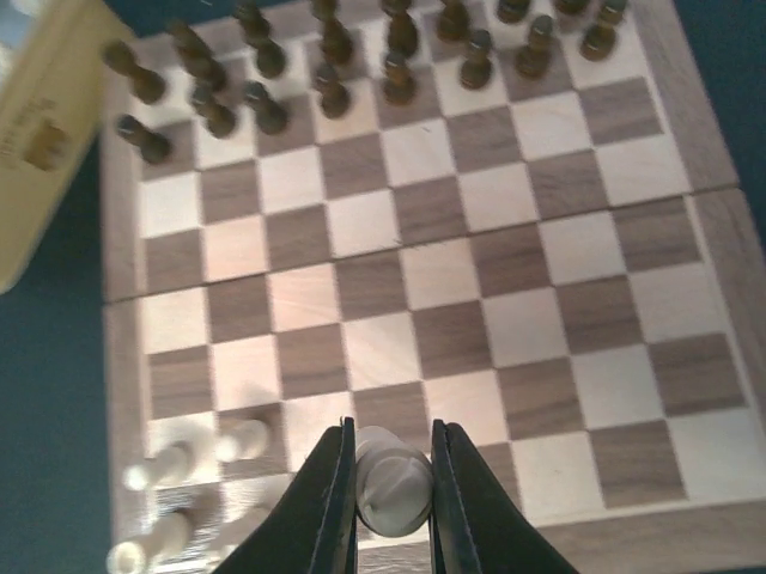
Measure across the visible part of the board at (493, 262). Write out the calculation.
True span: about 26.2 cm
Edge pixels: (118, 304), (705, 239)
Apparent span = sqrt((705 - 118)^2 + (304 - 239)^2) = 591 px
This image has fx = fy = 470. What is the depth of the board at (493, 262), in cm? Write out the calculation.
Distance from the camera = focal length * true span / apparent span = 470 * 26.2 / 591 = 20.8 cm
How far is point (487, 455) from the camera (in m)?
0.188
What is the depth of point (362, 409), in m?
0.198
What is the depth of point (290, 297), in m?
0.211
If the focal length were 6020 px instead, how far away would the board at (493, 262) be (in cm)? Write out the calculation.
Distance from the camera = focal length * true span / apparent span = 6020 * 26.2 / 591 = 266.9 cm
